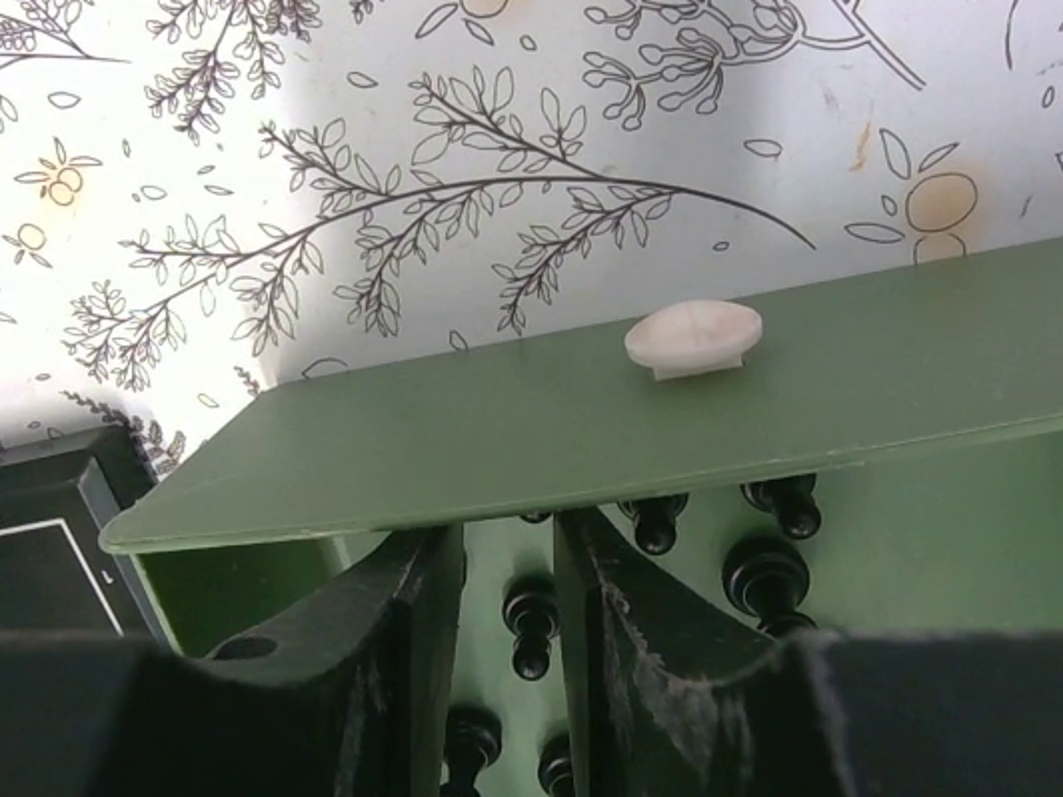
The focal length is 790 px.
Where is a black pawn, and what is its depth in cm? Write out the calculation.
Location: (532, 596)
Endpoints: (525, 578), (539, 679)
Span in pixels = √((539 - 525)² + (679 - 578)²) = 102 px
True span ≈ 2.3 cm
Depth = focal length · true span / span in pixels = 790 · 2.3 / 102 = 17.8 cm
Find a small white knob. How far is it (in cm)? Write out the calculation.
Location: (684, 340)
Endpoints: (626, 349), (762, 325)
Span in pixels = √((762 - 626)² + (349 - 325)²) = 138 px
True span ≈ 2.1 cm
Depth = focal length · true span / span in pixels = 790 · 2.1 / 138 = 12.0 cm
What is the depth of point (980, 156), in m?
0.14
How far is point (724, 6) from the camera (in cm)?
13.8
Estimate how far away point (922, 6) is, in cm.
13.5
